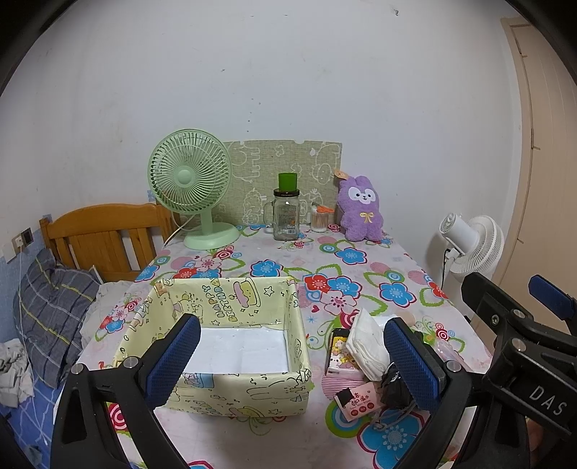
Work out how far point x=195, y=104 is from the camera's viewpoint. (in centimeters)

Point x=195, y=104 sits 54.5cm from the camera.

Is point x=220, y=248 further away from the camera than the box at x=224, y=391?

Yep

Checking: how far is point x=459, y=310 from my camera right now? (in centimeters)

Along the camera's viewing axis, point x=459, y=310 is 107.0cm out.

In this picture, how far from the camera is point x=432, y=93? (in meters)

Point x=432, y=93 lies at roughly 0.541m from the camera.

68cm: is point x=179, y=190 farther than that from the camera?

Nope

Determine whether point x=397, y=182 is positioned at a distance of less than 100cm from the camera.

Yep

